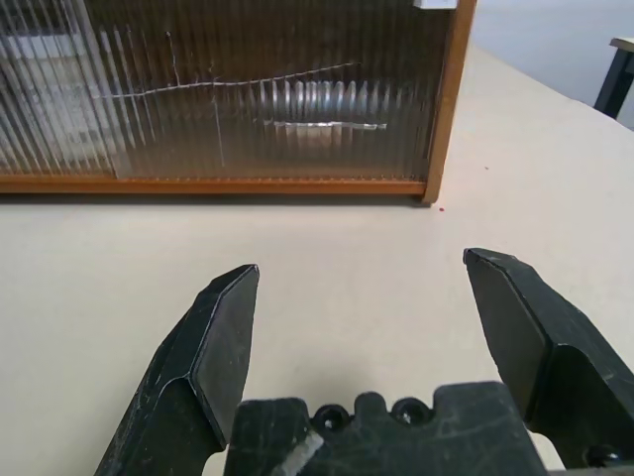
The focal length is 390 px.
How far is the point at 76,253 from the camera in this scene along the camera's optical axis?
21.7 centimetres

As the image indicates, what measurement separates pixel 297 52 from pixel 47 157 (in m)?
0.17

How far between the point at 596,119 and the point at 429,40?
26.3 centimetres

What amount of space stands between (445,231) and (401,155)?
53 mm

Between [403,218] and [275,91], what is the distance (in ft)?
0.35

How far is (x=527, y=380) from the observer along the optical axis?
7.3 centimetres

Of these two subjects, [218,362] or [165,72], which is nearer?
[218,362]

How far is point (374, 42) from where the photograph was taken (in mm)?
202

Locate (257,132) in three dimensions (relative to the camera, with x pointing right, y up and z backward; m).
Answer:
(-0.033, 0.063, -0.231)

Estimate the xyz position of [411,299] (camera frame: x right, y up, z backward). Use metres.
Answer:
(0.047, -0.029, -0.185)

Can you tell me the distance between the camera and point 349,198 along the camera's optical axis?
0.842 ft

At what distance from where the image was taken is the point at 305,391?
5.79 inches

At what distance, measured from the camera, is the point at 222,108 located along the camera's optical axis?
22.3 cm

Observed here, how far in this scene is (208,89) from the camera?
0.22 meters

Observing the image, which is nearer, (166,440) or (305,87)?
(166,440)

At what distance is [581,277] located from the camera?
0.640 feet

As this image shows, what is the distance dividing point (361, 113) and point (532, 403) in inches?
7.25

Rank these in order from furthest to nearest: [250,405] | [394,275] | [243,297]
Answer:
[394,275]
[243,297]
[250,405]

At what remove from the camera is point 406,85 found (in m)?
0.21

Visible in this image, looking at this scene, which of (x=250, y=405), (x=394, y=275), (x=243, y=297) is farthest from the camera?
(x=394, y=275)

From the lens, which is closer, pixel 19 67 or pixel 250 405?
pixel 250 405

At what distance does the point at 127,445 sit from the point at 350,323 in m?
0.13

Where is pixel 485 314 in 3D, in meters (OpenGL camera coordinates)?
(0.042, -0.018, -0.093)
